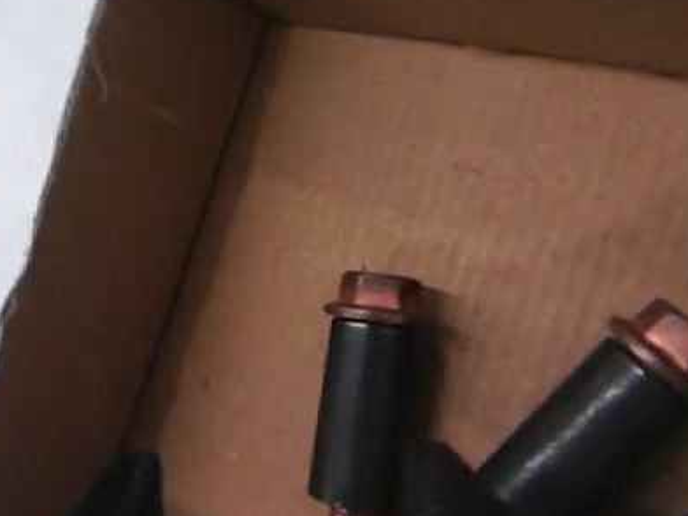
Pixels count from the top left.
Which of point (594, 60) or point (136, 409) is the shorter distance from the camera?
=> Point (594, 60).
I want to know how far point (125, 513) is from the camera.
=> 93 millimetres.
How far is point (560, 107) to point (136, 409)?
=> 115 millimetres.
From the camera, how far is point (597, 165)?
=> 168 millimetres.
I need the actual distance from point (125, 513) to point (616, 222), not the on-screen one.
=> 109 millimetres.
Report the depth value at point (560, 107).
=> 173 millimetres.
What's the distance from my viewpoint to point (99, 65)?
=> 156 millimetres.
